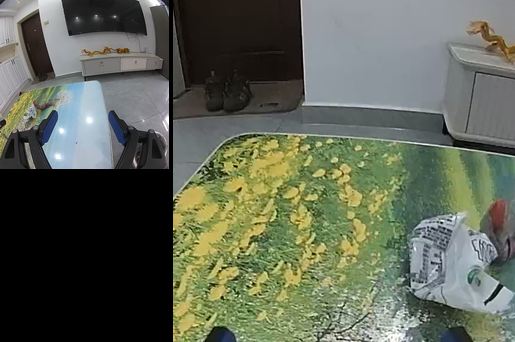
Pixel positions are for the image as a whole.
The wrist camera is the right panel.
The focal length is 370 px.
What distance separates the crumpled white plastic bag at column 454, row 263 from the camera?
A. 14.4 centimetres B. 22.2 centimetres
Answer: B
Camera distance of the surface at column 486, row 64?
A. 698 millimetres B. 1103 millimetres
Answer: B
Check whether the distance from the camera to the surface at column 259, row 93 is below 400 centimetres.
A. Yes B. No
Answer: A
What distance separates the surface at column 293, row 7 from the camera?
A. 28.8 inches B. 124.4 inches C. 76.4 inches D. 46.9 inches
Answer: C
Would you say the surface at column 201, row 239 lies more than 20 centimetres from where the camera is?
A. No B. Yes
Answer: B
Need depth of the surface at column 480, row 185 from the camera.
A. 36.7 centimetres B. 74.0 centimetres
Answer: A
